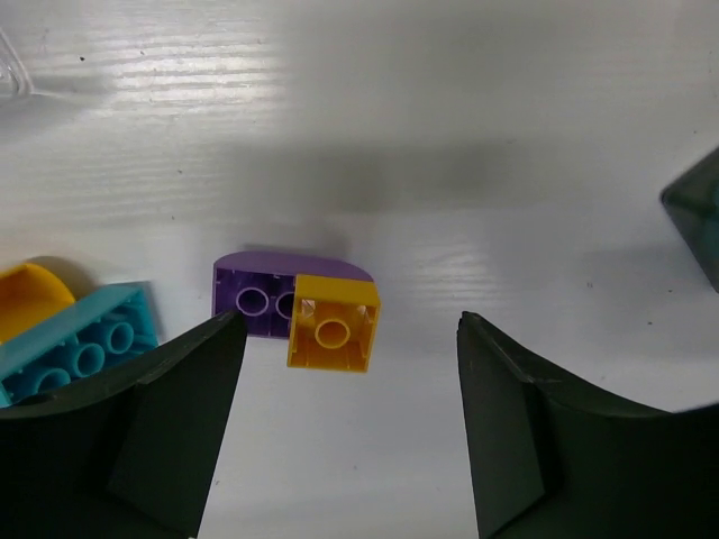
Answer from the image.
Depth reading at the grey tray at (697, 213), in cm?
About 19 centimetres.

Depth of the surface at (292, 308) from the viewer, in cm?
I'd estimate 18 centimetres.

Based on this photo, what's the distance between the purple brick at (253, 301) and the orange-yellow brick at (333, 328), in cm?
I get 3 centimetres.

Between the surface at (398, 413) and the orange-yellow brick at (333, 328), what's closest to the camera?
It's the orange-yellow brick at (333, 328).

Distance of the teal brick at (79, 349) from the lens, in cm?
Depth: 16 centimetres.

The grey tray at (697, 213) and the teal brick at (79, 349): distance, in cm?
I get 26 centimetres.

